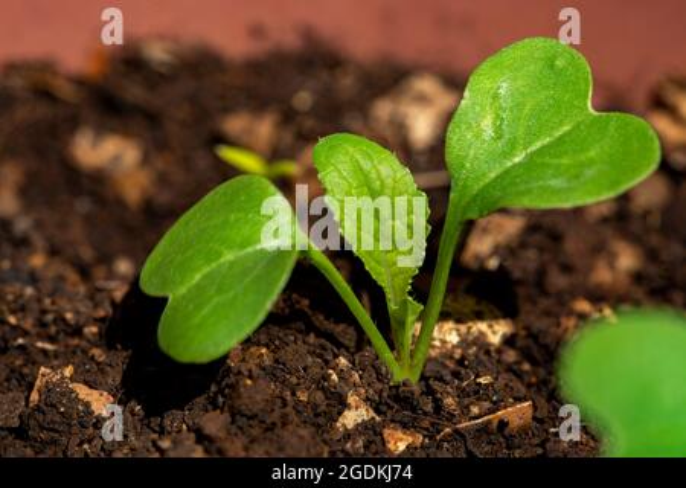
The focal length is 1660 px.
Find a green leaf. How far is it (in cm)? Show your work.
Position in the image: (381, 231)
Endpoints: (346, 134), (407, 351)
Size in the image = sqrt((407 - 346)^2 + (351 - 134)^2) = 225 px
Actual size ≈ 2.0 cm
Depth = focal length * actual size / size in the image = 1660 * 2.0 / 225 = 14.8 cm
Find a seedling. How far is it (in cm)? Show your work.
Position in the image: (488, 176)
Endpoints: (163, 313), (630, 116)
Size in the image = sqrt((630 - 163)^2 + (313 - 116)^2) = 507 px
Actual size ≈ 4.5 cm
Depth = focal length * actual size / size in the image = 1660 * 4.5 / 507 = 14.7 cm
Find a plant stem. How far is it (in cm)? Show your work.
Position in the image: (438, 285)
Endpoints: (413, 382), (453, 194)
Size in the image = sqrt((453 - 413)^2 + (382 - 194)^2) = 192 px
Actual size ≈ 1.7 cm
Depth = focal length * actual size / size in the image = 1660 * 1.7 / 192 = 14.7 cm
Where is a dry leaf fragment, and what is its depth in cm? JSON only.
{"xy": [506, 418], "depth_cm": 15.3}
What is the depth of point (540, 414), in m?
0.155
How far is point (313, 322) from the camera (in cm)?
15.8
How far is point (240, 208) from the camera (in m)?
0.146
